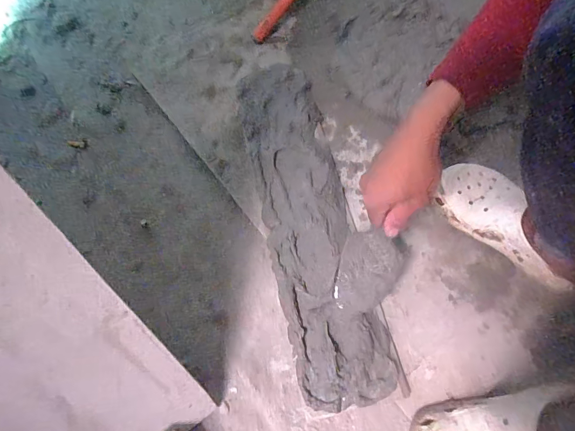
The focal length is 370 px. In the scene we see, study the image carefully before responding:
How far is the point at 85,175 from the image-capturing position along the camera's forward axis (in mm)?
656

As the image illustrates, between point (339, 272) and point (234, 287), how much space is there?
164mm

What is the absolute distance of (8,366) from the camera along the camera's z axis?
317 mm

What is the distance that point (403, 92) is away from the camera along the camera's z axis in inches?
26.26

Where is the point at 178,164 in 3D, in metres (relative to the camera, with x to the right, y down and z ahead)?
(-0.192, -0.090, 0.658)

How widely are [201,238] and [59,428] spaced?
0.299 m

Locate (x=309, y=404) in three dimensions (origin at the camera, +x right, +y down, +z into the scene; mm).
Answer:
(28, 237, 470)

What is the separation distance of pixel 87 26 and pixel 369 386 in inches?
34.78

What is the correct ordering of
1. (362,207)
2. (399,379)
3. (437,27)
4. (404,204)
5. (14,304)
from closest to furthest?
(14,304), (404,204), (399,379), (362,207), (437,27)

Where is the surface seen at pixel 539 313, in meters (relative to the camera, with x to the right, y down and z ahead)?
(0.355, 0.138, 0.528)

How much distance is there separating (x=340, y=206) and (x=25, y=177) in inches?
20.85

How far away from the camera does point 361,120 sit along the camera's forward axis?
67.1cm

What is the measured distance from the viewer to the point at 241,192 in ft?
2.030

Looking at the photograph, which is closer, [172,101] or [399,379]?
[399,379]

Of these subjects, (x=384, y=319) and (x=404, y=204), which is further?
(x=384, y=319)

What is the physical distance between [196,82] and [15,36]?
17.08 inches

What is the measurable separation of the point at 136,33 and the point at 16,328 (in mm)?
678

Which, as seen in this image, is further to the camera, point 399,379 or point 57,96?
point 57,96

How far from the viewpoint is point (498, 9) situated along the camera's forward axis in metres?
0.348

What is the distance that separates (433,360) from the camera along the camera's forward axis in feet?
1.675

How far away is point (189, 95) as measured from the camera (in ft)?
2.342

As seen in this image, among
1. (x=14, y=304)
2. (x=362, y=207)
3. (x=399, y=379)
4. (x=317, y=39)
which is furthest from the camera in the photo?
(x=317, y=39)

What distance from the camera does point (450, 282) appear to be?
0.555 m
